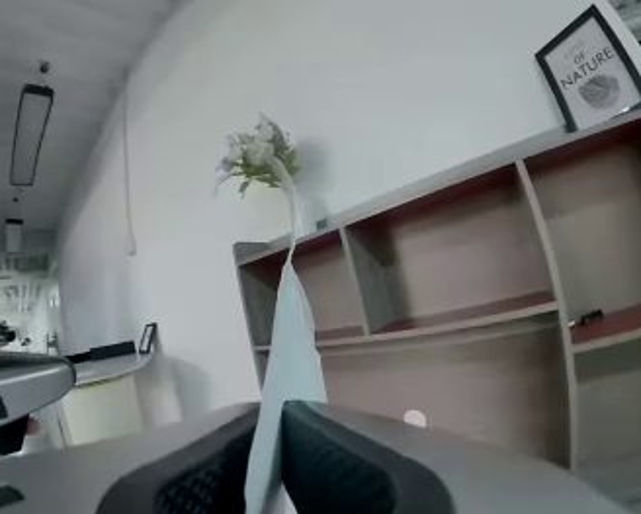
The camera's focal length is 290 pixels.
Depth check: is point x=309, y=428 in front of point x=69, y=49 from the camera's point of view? yes
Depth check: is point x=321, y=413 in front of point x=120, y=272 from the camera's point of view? yes
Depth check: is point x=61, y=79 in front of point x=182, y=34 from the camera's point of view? no
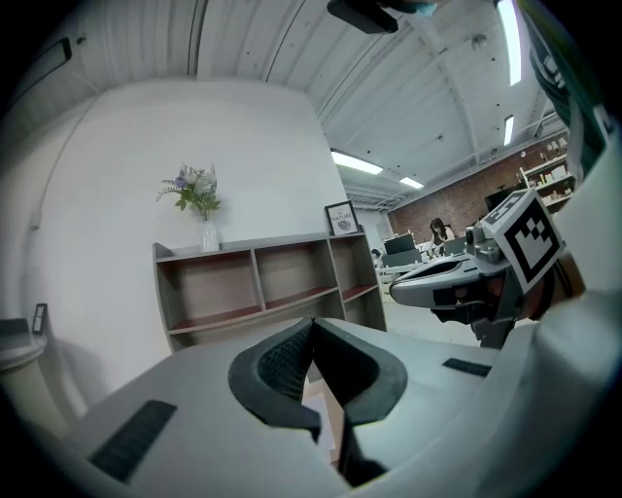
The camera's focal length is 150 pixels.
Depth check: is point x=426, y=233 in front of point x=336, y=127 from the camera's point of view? no
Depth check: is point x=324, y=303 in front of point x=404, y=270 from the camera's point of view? yes
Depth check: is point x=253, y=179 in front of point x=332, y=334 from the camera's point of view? no
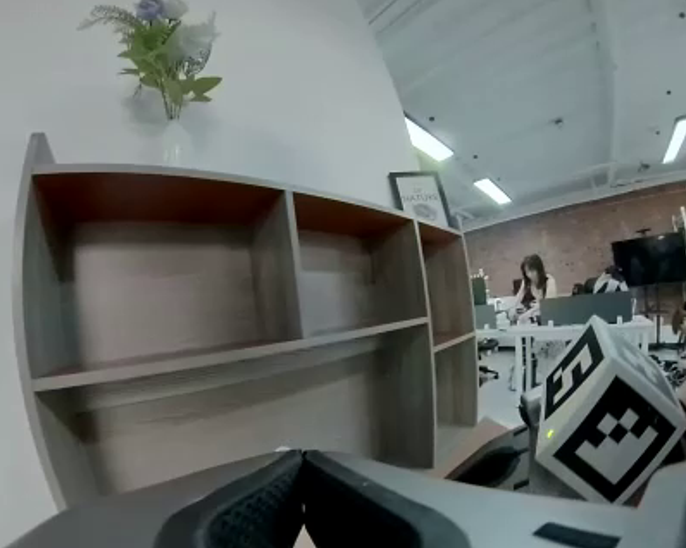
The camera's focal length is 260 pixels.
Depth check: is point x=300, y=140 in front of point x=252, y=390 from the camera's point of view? no
